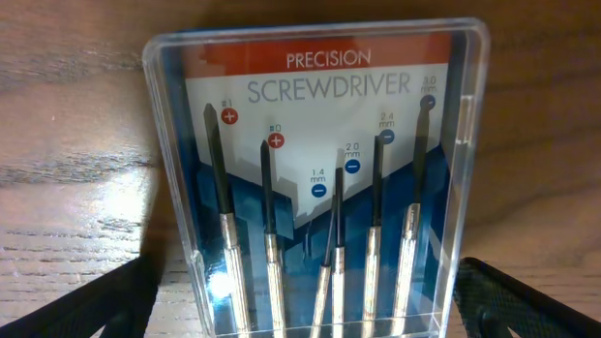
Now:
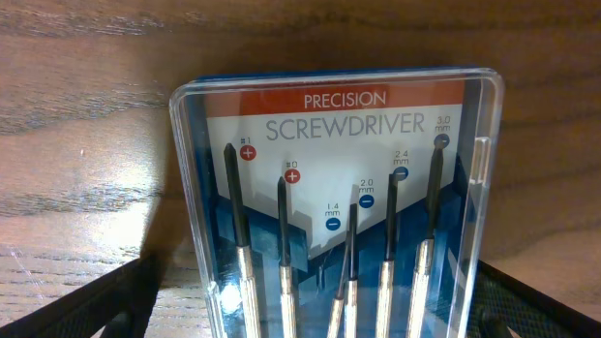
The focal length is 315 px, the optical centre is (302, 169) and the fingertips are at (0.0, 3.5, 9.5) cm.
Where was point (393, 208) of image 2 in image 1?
[379, 172]
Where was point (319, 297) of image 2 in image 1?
[306, 266]
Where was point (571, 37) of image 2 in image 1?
out of view
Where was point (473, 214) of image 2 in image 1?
[459, 176]
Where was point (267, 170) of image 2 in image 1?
[250, 135]
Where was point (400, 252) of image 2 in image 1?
[386, 220]
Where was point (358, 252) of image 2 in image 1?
[344, 218]
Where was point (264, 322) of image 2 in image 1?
[251, 295]
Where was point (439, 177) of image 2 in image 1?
[426, 140]
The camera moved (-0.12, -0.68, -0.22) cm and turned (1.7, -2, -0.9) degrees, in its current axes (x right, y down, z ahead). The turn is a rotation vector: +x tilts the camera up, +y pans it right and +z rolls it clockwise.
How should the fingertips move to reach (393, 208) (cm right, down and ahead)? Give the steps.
Match in image 1: (379, 172)
Lens distortion: small
Without the rotation = (379, 172) rotated by (-1.7, 2, 0.9) degrees = (391, 183)
Parallax in y = 183 − 208 = -25 px
Pixels from centre = 183 − 169 = 14 px
Depth = (focal length × move down − pixels from centre × move ahead) ÷ parallax = (315 × (-0.68) − 14 × (-0.22)) ÷ (-25) = (-214.2 − (-3.08)) ÷ (-25) = -211.12 ÷ (-25) = 8.4 cm
Right of the camera = (x − centre x) × depth ÷ focal length = (393 − 302) × 8.4 ÷ 315 = 2.4 cm
Down from the camera = (y − centre y) × depth ÷ focal length = (208 − 169) × 8.4 ÷ 315 = 1.0 cm
From the fingertips = (right, down, depth) − fingertips = (2.4, 1.0, 8.4) − (0.0, 3.5, 9.5) = (2.4, -2.5, -1.1) cm
Between the fingers? no
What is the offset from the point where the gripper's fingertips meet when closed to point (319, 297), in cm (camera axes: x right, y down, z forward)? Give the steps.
Match in image 1: (306, 266)
Lens distortion: small
Without the rotation = (306, 266) rotated by (-1.7, 2, 0.9) degrees = (315, 277)
Parallax in y = 277 − 297 = -20 px
Pixels from centre = 277 − 169 = 108 px
Depth = (focal length × move down − pixels from centre × move ahead) ÷ parallax = (315 × (-0.68) − 108 × (-0.22)) ÷ (-20) = (-214.2 − (-23.76)) ÷ (-20) = -190.44 ÷ (-20) = 9.5 cm
Right of the camera = (x − centre x) × depth ÷ focal length = (319 − 302) × 9.5 ÷ 315 = 0.5 cm
Down from the camera = (y − centre y) × depth ÷ focal length = (297 − 169) × 9.5 ÷ 315 = 3.9 cm
From the fingertips = (right, down, depth) − fingertips = (0.5, 3.9, 9.5) − (0.0, 3.5, 9.5) = (0.5, 0.4, 0.0) cm
Between the fingers? yes
